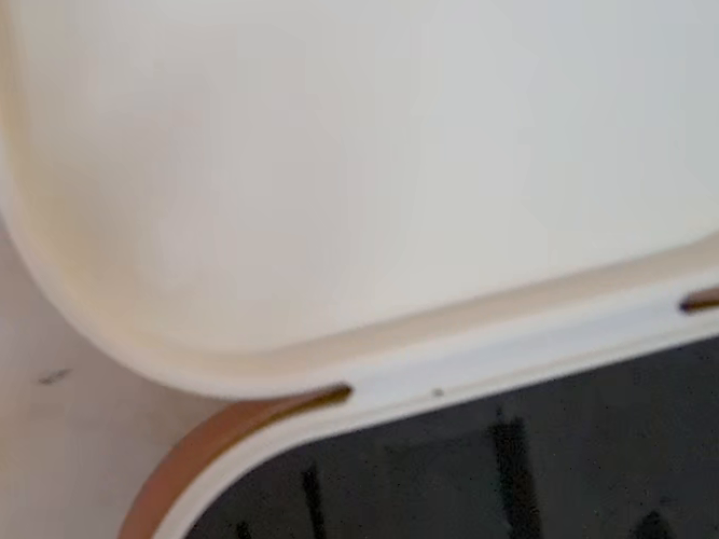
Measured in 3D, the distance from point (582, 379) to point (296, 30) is 2 inches.
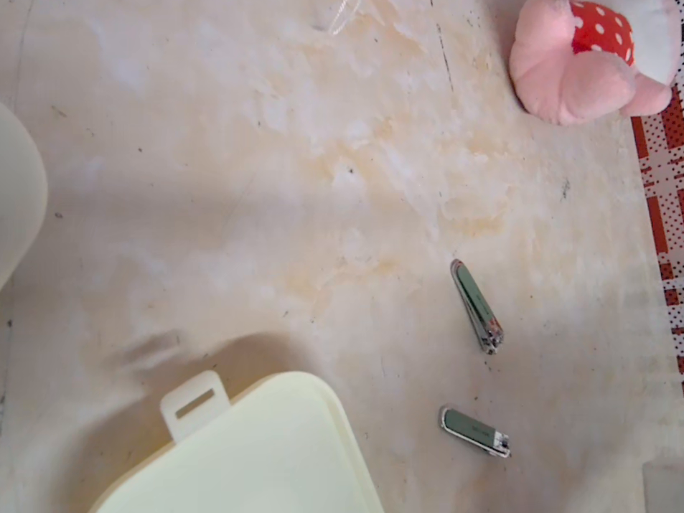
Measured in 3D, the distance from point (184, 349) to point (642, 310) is 18 inches.
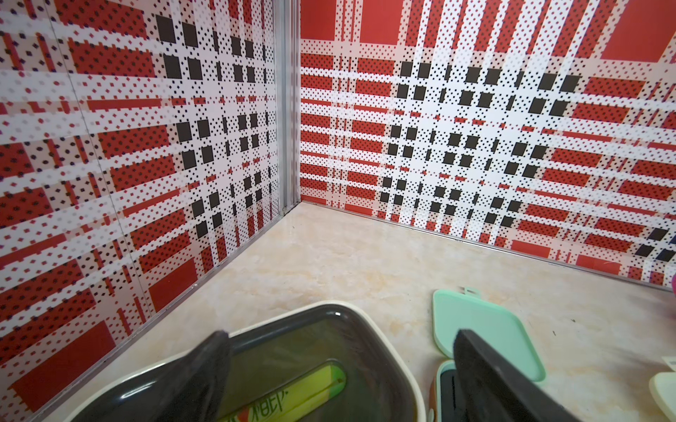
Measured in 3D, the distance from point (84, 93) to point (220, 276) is 9 inches.
